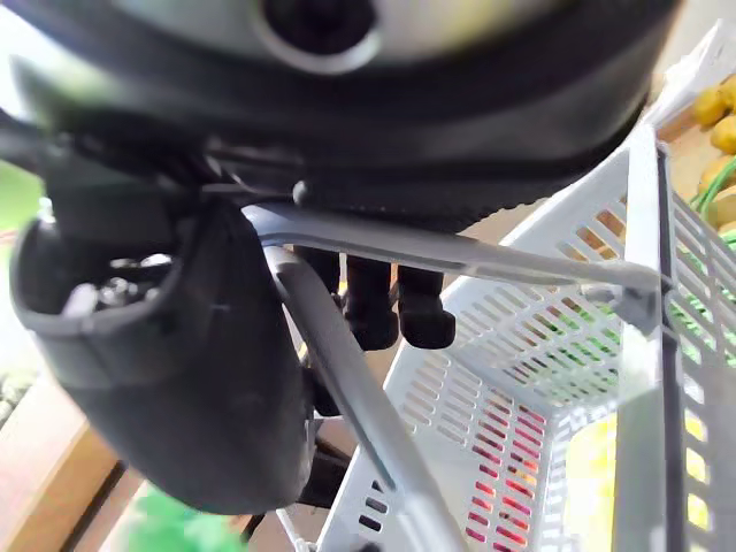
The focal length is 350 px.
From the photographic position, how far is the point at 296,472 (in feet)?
0.267

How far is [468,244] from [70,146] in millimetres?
76

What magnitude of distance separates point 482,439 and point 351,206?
0.325 meters

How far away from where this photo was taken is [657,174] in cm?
17.6

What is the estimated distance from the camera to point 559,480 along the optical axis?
304 millimetres

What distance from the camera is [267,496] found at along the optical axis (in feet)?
0.252

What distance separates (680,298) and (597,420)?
0.692ft

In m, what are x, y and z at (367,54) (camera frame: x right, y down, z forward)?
(-0.001, -0.026, 0.041)

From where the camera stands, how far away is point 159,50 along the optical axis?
38 millimetres

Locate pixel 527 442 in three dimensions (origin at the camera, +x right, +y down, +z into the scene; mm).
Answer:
(144, 153, 330)

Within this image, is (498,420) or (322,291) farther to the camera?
(498,420)

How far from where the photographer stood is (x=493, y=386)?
347 millimetres

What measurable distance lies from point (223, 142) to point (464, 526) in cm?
35.3

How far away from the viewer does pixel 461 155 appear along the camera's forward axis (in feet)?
0.180

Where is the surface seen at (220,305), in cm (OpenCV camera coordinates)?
(-2.4, 0.4, 5.4)

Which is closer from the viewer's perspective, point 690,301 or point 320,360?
point 320,360

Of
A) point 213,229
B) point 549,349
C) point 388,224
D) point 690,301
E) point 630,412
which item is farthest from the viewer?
point 549,349

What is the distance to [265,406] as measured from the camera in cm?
6.7

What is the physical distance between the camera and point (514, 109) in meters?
0.049

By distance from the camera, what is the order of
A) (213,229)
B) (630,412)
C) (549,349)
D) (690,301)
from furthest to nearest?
(549,349) → (690,301) → (630,412) → (213,229)

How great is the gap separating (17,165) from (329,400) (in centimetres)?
8.4

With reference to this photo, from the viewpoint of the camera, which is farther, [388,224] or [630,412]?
[630,412]

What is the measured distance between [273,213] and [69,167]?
32 millimetres
